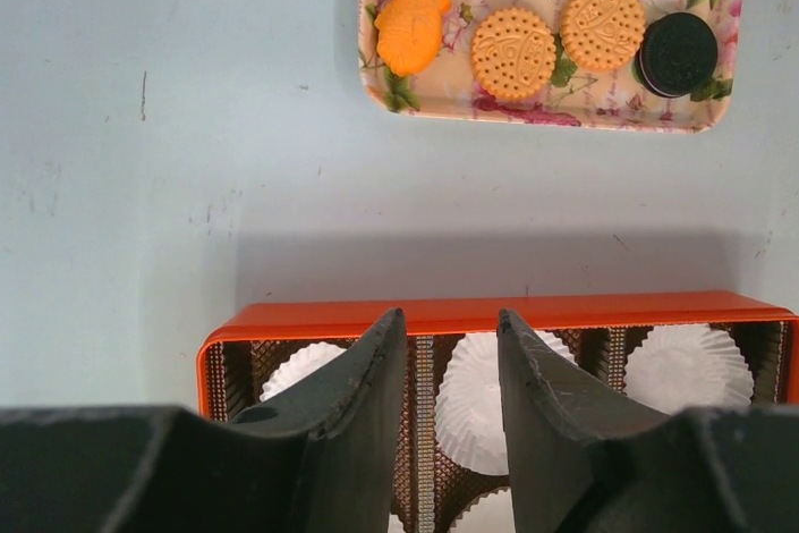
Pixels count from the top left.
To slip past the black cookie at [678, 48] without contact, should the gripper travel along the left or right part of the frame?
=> left
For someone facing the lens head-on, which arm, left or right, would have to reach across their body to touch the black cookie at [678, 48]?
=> right
